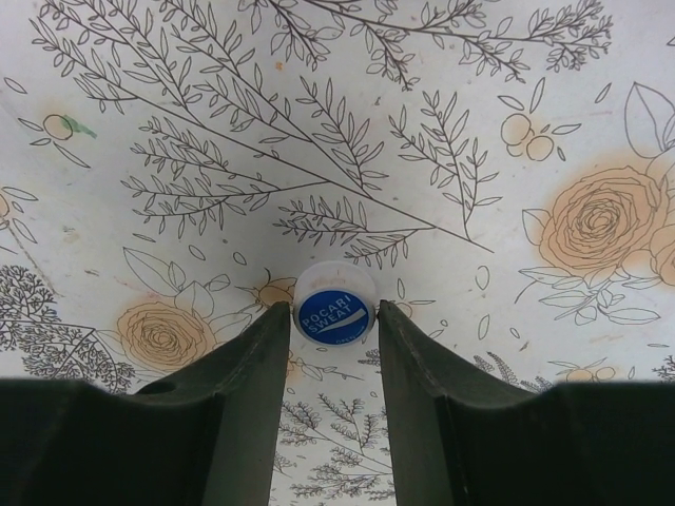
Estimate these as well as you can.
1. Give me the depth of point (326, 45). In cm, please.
11.4
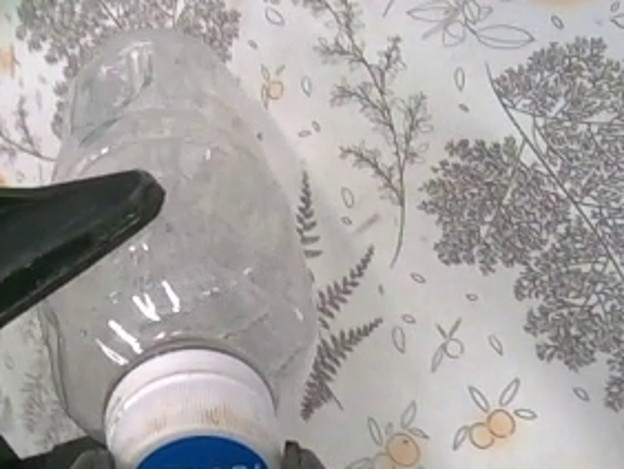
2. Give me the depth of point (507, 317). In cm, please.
31.4
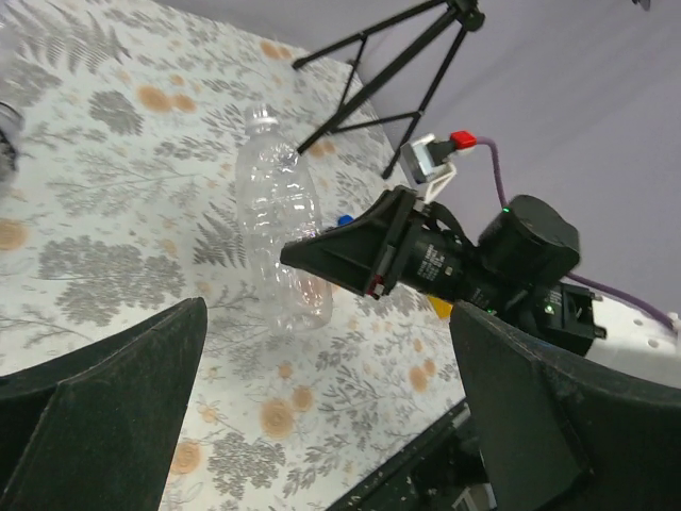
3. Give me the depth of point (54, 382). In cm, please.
7.6
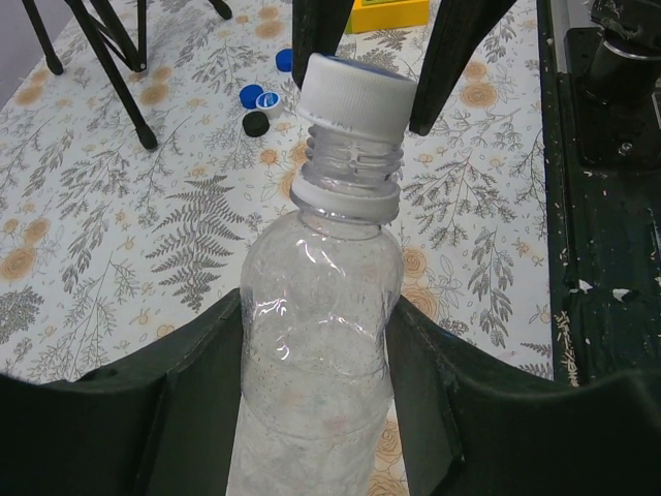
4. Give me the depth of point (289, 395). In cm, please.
12.0
